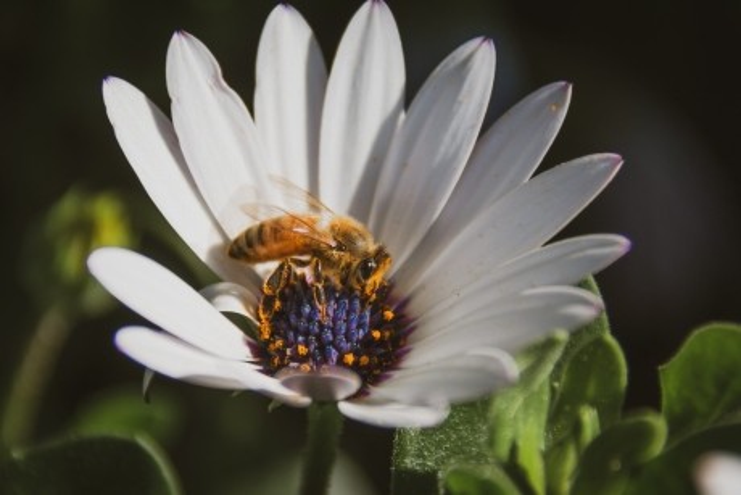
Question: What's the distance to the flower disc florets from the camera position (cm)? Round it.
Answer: 19

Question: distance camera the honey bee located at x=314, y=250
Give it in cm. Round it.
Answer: 18

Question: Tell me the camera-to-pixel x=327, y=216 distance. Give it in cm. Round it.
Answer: 18

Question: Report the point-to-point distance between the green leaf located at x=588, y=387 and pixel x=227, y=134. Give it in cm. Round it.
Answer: 4

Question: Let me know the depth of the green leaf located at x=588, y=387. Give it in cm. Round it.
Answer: 16

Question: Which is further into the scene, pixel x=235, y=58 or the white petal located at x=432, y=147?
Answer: pixel x=235, y=58

